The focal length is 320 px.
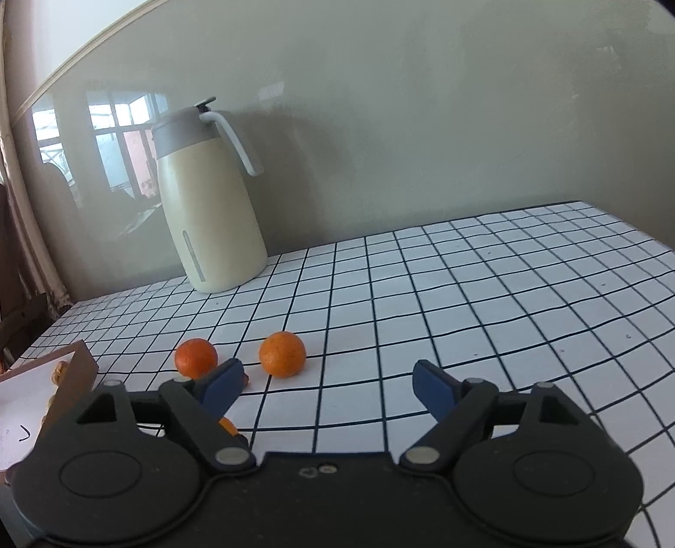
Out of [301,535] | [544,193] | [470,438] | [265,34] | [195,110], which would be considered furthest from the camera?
[544,193]

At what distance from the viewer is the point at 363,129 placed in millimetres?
479

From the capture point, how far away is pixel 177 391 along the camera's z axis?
7.9cm

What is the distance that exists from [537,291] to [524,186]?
0.306 m

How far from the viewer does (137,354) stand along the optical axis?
34.2cm

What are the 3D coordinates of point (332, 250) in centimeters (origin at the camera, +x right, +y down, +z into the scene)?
(-0.8, -3.7, 50.1)

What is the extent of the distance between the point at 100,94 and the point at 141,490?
726mm

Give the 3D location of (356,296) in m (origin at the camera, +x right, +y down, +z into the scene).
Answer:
(0.021, 0.025, 0.357)

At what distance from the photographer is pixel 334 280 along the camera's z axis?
1.319ft

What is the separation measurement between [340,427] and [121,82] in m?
0.680

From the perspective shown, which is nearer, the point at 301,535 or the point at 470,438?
the point at 301,535

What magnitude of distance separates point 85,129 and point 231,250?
0.471 m

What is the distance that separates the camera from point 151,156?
50.4 cm

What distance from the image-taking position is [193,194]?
396 mm

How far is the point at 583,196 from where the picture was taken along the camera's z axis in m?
0.485

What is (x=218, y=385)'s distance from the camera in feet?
0.344

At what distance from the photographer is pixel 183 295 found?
18.73 inches

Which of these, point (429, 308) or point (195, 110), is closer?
point (429, 308)

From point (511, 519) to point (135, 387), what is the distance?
1.169ft

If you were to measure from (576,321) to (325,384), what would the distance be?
22.4 cm

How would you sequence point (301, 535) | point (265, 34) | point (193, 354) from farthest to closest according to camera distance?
point (265, 34)
point (193, 354)
point (301, 535)

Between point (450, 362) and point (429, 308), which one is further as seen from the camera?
point (429, 308)

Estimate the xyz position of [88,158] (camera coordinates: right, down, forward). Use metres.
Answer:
(-0.524, -0.253, 0.501)
